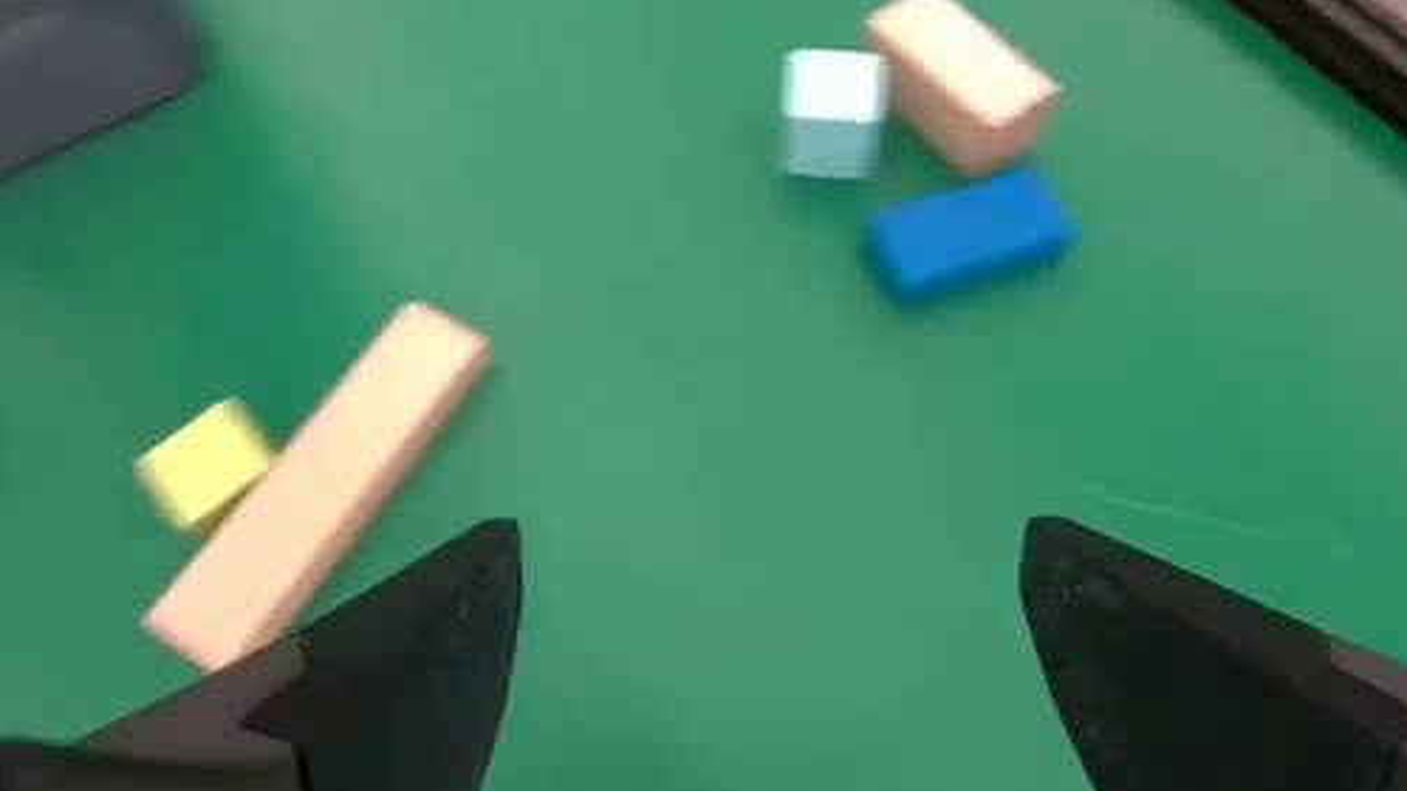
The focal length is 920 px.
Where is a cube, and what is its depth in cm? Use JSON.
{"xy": [834, 80], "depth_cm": 30.0}
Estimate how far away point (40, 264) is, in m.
0.32
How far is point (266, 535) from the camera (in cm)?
25.8
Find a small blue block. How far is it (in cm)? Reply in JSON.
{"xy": [978, 233], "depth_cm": 29.0}
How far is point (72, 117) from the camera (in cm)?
32.9
